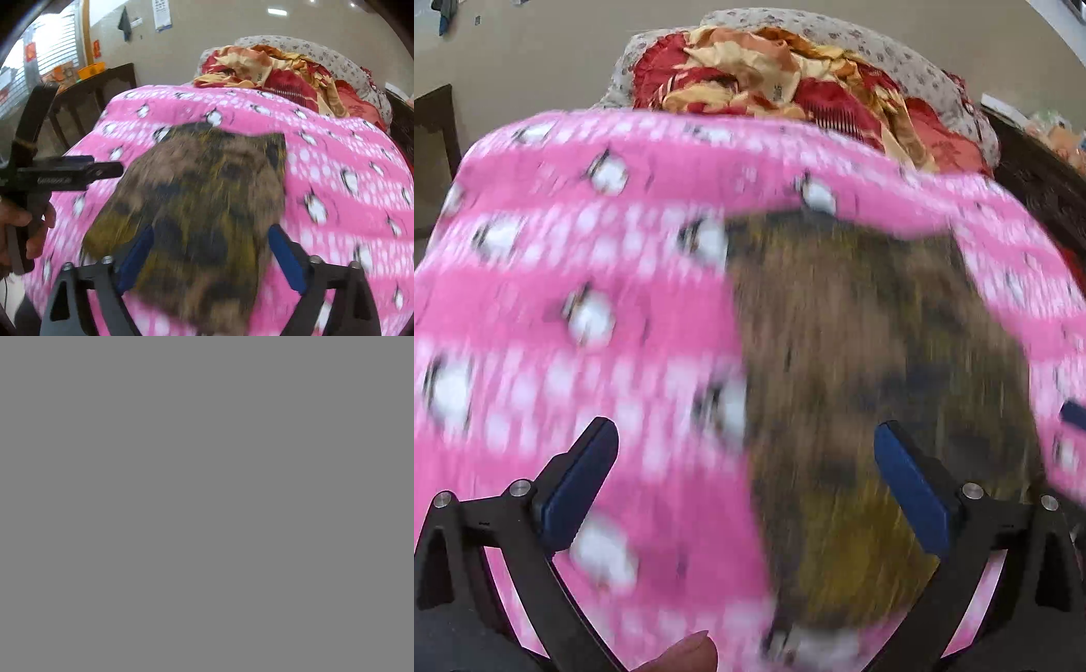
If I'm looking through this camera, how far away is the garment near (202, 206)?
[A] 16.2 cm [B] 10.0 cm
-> A
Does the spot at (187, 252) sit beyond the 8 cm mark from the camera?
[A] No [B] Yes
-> B
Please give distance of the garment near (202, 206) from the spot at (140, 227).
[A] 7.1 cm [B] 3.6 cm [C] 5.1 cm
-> A
